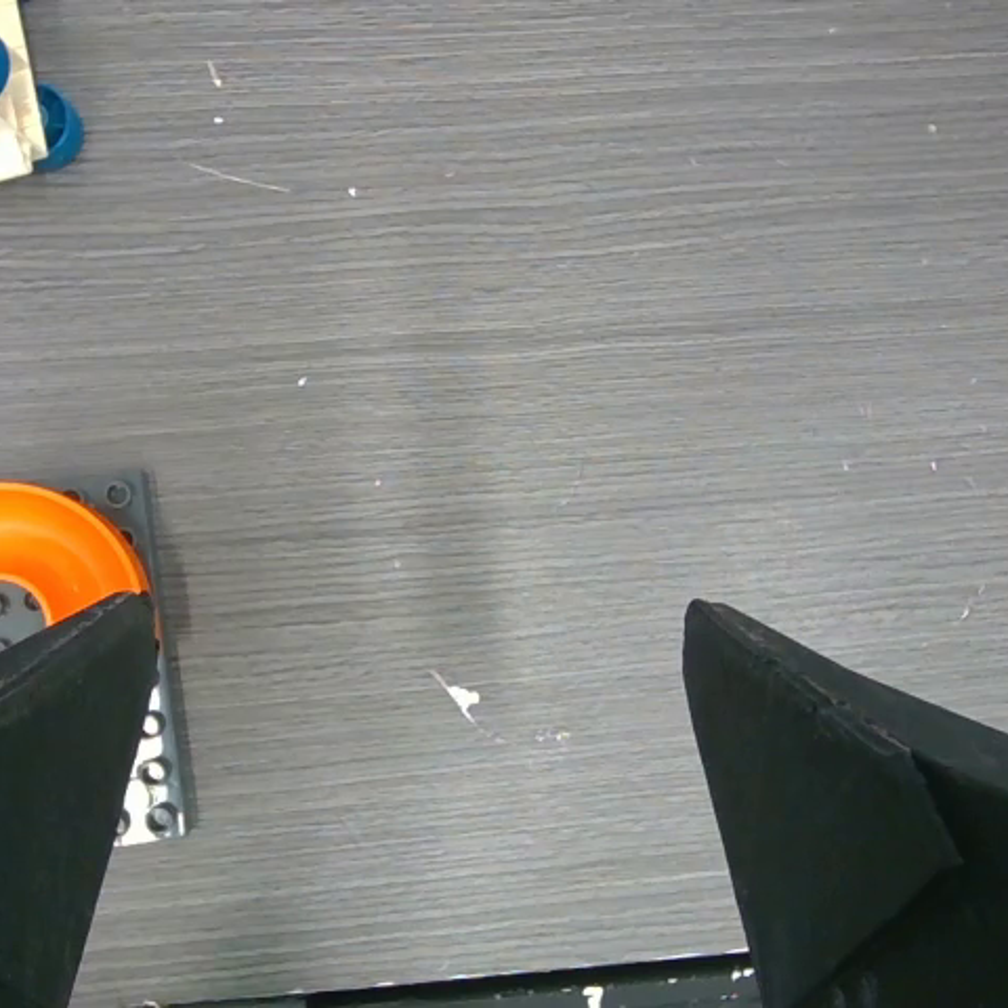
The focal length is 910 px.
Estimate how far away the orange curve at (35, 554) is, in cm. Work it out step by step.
Actual size ≈ 3.2 cm
Edge pixels: (23, 588), (59, 494)
Apparent size = sqrt((59 - 23)^2 + (588 - 494)^2) = 101 px
Distance from the camera = focal length * actual size / apparent size = 910 * 3.2 / 101 = 28.8 cm
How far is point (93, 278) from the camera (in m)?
0.326
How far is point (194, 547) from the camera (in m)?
0.324
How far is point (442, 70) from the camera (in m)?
0.336
